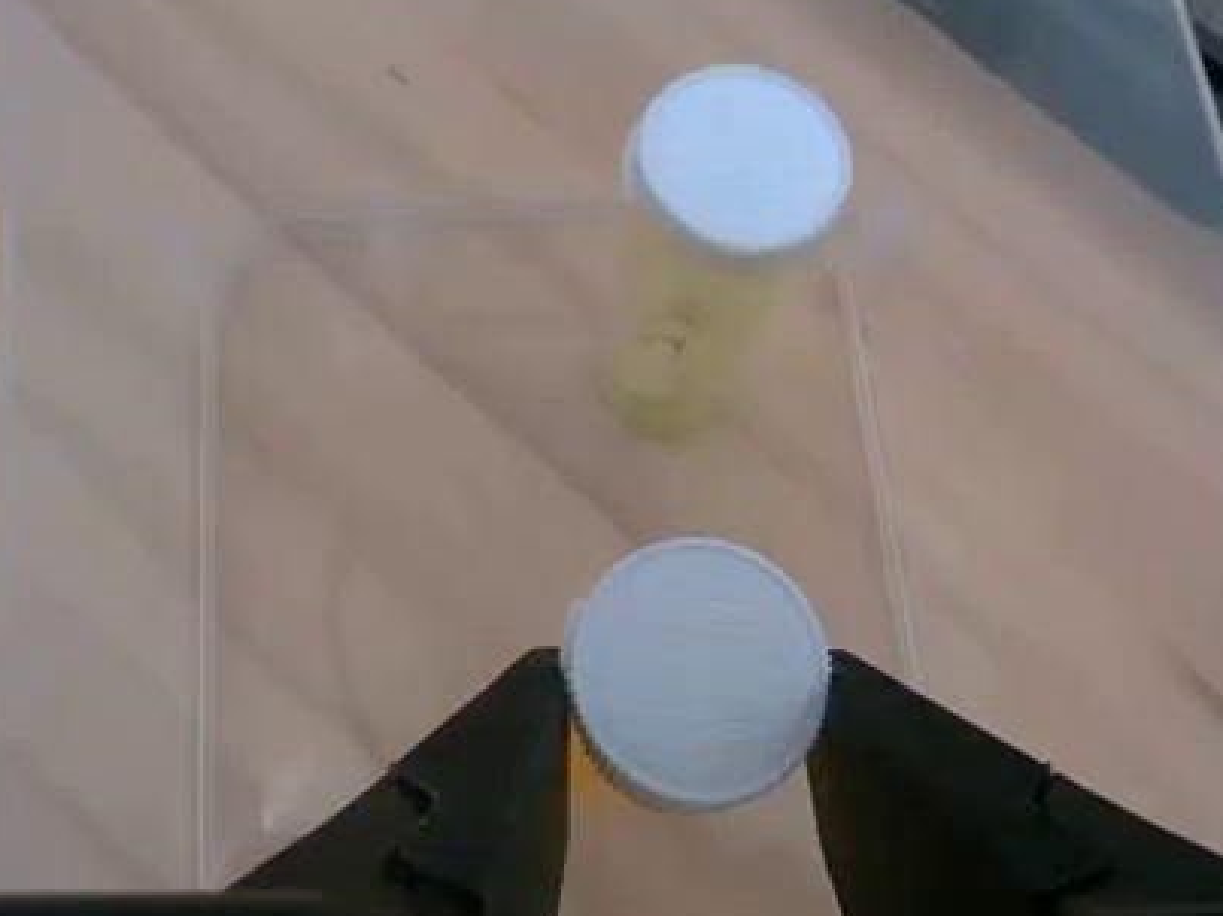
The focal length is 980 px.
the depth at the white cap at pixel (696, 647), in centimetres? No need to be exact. 9 cm.
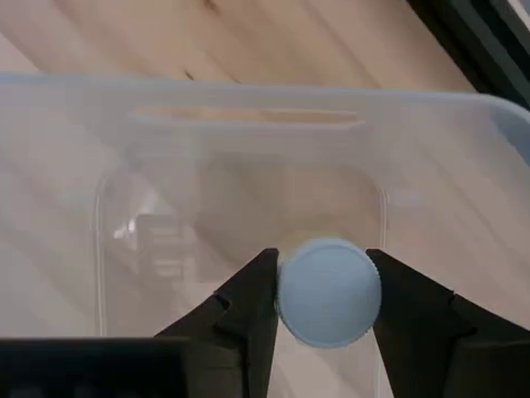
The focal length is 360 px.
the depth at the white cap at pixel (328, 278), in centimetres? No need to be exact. 8 cm.
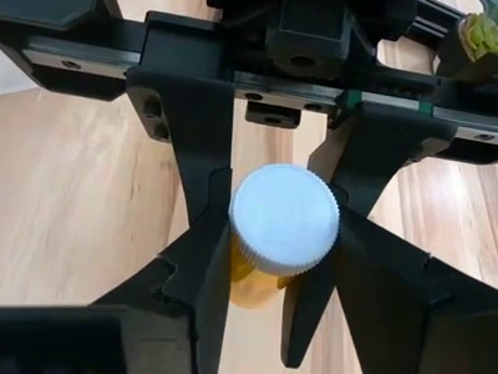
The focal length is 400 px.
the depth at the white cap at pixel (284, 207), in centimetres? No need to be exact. 9 cm.
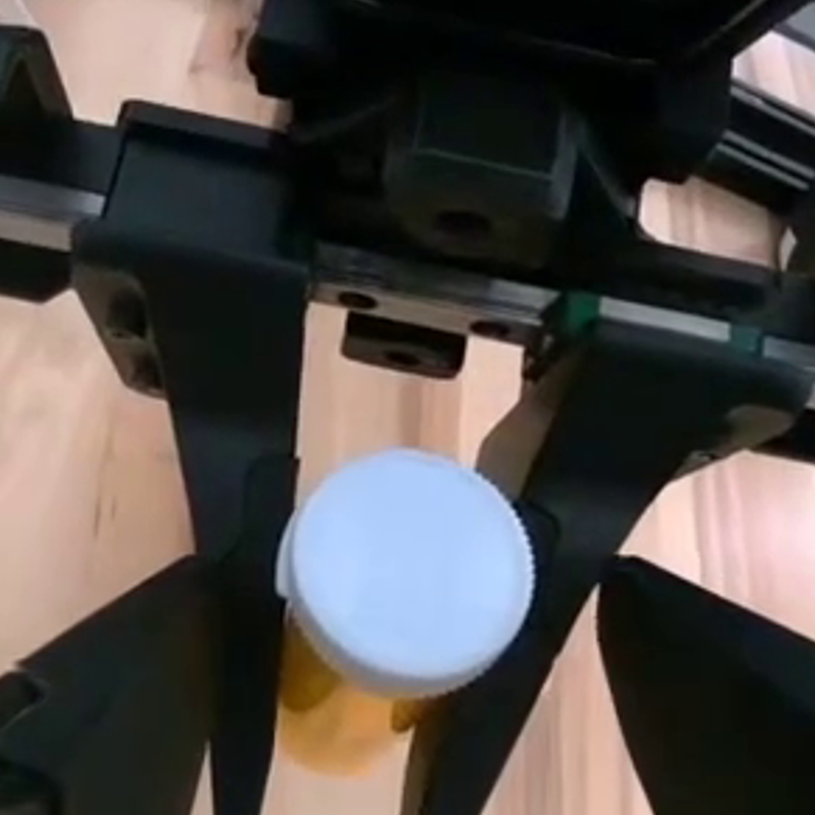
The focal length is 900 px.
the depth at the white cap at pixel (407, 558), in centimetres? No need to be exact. 9 cm.
